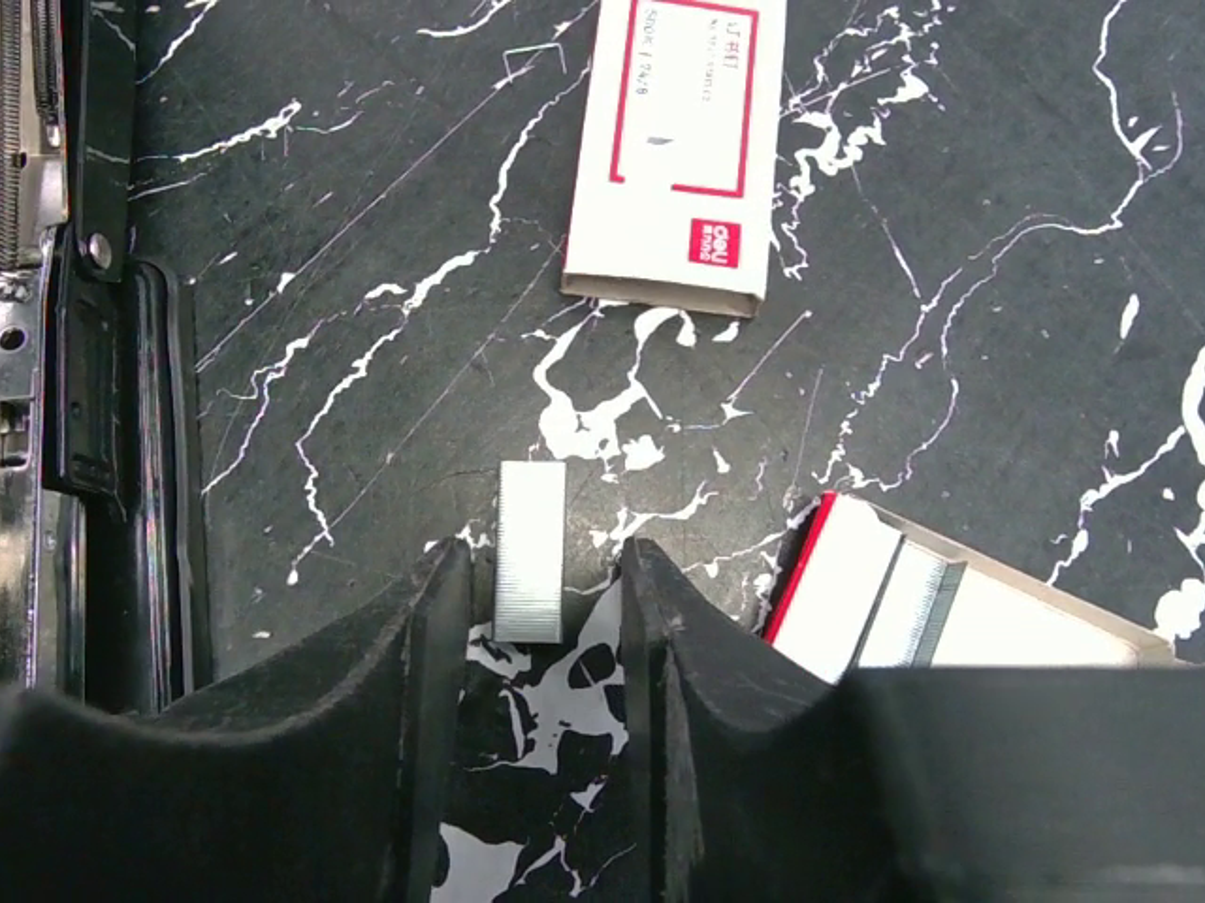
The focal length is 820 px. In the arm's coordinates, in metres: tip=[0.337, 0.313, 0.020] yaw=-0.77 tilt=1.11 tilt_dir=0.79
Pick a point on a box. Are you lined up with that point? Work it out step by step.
Box: pixel (669, 236)
Spot straight below the gripper: (542, 557)
Error right in the picture ≈ 0.024 m
Error up in the picture ≈ 0.060 m
Picture right, in the arm's axes = (cos(yaw), sin(yaw)) = (cos(-0.77), sin(-0.77)) = (0.718, -0.696)
Picture up, in the arm's axes = (-sin(yaw), cos(yaw)) = (0.696, 0.718)
Move = error right × picture right + error up × picture up = 0.024 × (0.718, -0.696) + 0.060 × (0.696, 0.718) = (0.059, 0.026) m
New position = tip + move = (0.337, 0.313) + (0.059, 0.026) = (0.396, 0.339) m
Length of the move = √(0.059² + 0.026²) = 0.064 m
Lined up (within 0.02 m)? 0.064 ≥ 0.02, so no
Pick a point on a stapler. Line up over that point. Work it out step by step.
Stapler: pixel (64, 518)
Spot straight below the gripper: (542, 557)
Error right in the picture ≈ -0.076 m
Error up in the picture ≈ 0.004 m
Picture right, in the arm's axes = (cos(yaw), sin(yaw)) = (cos(-0.77), sin(-0.77)) = (0.718, -0.696)
Picture up, in the arm's axes = (-sin(yaw), cos(yaw)) = (0.696, 0.718)
Move = error right × picture right + error up × picture up = -0.076 × (0.718, -0.696) + 0.004 × (0.696, 0.718) = (-0.052, 0.056) m
New position = tip + move = (0.337, 0.313) + (-0.052, 0.056) = (0.285, 0.369) m
Length of the move = √((-0.052)² + 0.056²) = 0.076 m
Lined up to begin with (within 0.02 m)? 0.076 ≥ 0.02, so no
